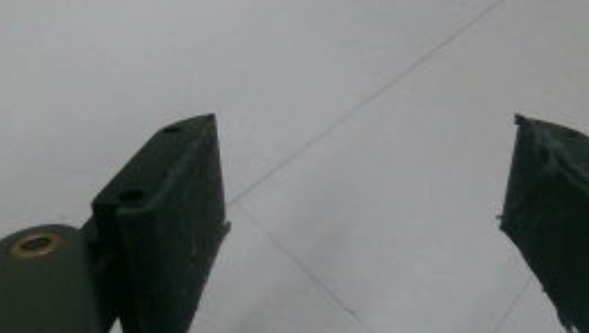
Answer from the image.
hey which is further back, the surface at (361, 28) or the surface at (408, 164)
The surface at (361, 28)
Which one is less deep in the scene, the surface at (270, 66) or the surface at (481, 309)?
The surface at (481, 309)
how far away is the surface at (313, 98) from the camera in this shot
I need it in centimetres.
20.2 cm
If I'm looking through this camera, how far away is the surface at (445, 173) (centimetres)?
18.9 cm
